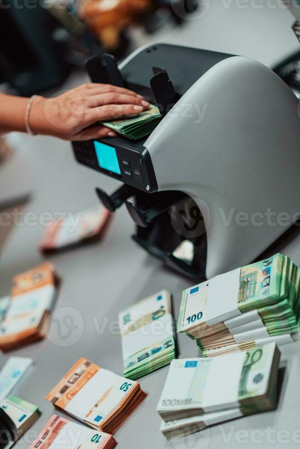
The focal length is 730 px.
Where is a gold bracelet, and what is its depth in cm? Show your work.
Position in the image: (28, 116)
Edges: (28, 134), (32, 95)
Size in pixels = √((32 − 28)² + (134 − 95)²) = 39 px
Real size ≈ 6.0 cm
Depth = focal length × real size ÷ size in pixels = 730 × 6.0 ÷ 39 = 112.3 cm
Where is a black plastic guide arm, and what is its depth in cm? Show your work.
Position in the image: (154, 206)
Edges: (131, 217), (185, 193)
Size in pixels = √((185 − 131)² + (217 − 193)²) = 59 px
Real size ≈ 8.6 cm
Depth = focal length × real size ÷ size in pixels = 730 × 8.6 ÷ 59 = 106.4 cm
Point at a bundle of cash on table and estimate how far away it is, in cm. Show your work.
Position in the image: (218, 389)
Edges: (158, 412), (278, 366)
Size in pixels = √((278 − 158)² + (412 − 366)²) = 129 px
Real size ≈ 15.7 cm
Depth = focal length × real size ÷ size in pixels = 730 × 15.7 ÷ 129 = 88.8 cm
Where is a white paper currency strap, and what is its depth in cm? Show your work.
Position in the image: (223, 297)
Edges: (214, 324), (233, 270)
Size in pixels = √((233 − 214)² + (324 − 270)²) = 57 px
Real size ≈ 7.4 cm
Depth = focal length × real size ÷ size in pixels = 730 × 7.4 ÷ 57 = 94.8 cm
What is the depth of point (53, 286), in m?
1.284
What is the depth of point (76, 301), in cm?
123.7
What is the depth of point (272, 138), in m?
1.017
